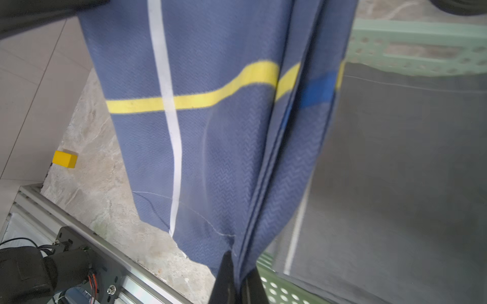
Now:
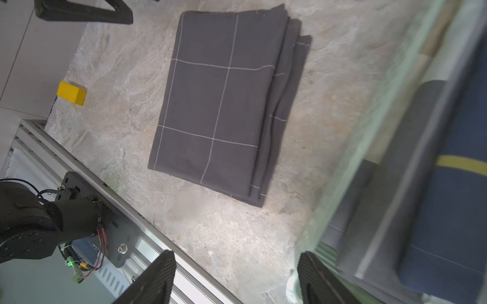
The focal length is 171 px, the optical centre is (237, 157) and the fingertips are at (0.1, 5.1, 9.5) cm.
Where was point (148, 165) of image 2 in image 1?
[131, 211]
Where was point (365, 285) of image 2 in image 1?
[293, 280]
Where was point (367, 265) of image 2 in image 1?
[290, 263]
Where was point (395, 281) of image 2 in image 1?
[311, 272]
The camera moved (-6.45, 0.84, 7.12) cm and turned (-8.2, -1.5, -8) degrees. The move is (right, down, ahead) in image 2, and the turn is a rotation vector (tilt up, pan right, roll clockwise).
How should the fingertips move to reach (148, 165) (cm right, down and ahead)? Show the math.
Same point in image 1: (131, 211)
Lens distortion: small, but non-square pixels can throw off triangulation
Depth by eye ≈ 28.6 cm
Right of the camera ≈ -15.0 cm
Down from the camera ≈ 1.2 cm
Offset = (right, down, depth) - fingertips = (-15.0, 1.2, 28.6) - (0.1, 5.1, 9.5) = (-15.1, -3.9, 19.1) cm
Between the fingers? no
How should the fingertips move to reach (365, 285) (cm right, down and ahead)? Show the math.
Same point in image 1: (293, 280)
Lens distortion: small
Without the rotation = (293, 280) rotated by (8.2, 1.5, 8) degrees = (278, 253)
Parallax in x = 278 - 365 = -87 px
Pixels from centre = 278 - 237 = 41 px
Depth = (focal length × move right - pixels from centre × move ahead) / parallax = (171 × (-6.45) - 41 × 7.12) / (-87) = (-1102.95 - 291.92) / (-87) = -1394.87 / (-87) = 16.0 cm
Right of the camera ≈ 12.0 cm
Down from the camera ≈ 11.2 cm
Offset = (right, down, depth) - fingertips = (12.0, 11.2, 16.0) - (0.1, 5.1, 9.5) = (11.9, 6.1, 6.5) cm
Between the fingers? no
